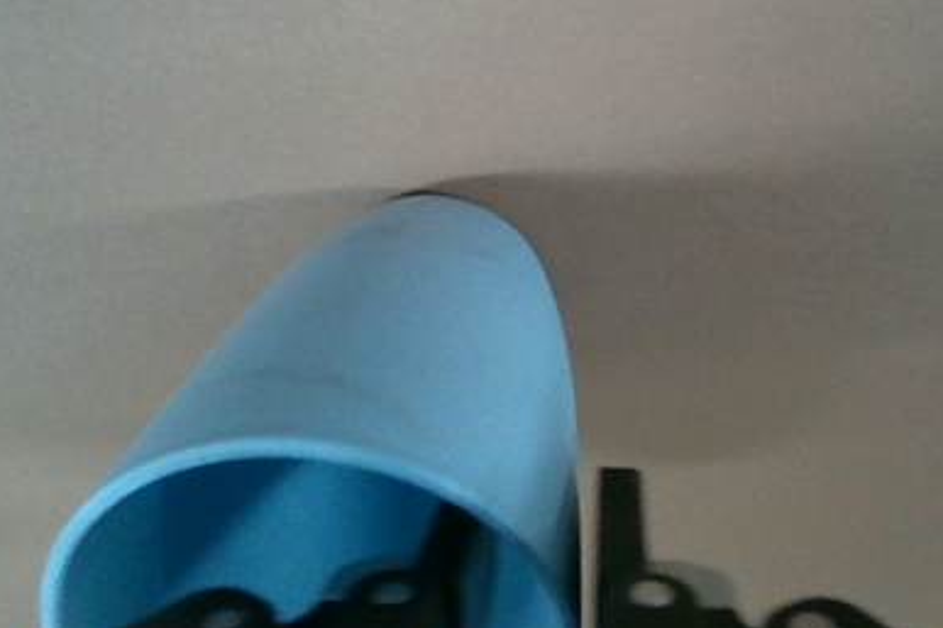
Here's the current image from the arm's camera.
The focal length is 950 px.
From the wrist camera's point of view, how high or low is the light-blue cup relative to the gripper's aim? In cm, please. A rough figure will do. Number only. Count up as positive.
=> 4
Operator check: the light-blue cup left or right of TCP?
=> left
